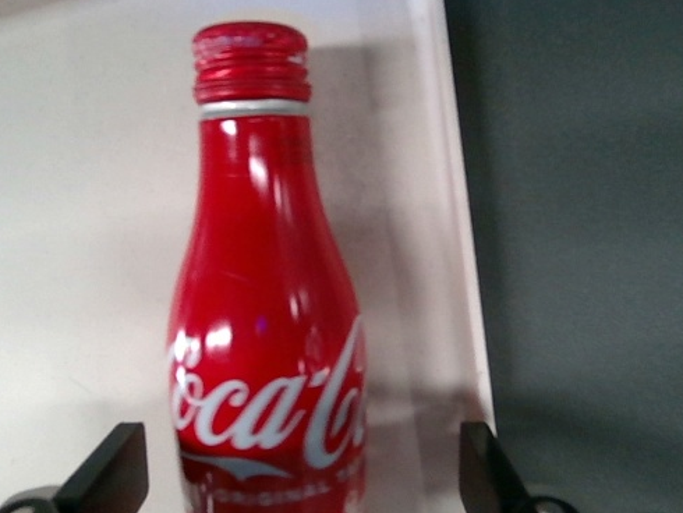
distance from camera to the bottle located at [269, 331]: 12.7 cm.
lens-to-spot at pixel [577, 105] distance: 15.2 cm.
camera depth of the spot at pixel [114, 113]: 18.2 cm.
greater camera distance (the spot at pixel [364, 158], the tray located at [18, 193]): The tray located at [18, 193].
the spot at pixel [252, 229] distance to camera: 12.9 cm.
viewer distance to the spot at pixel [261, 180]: 13.0 cm.
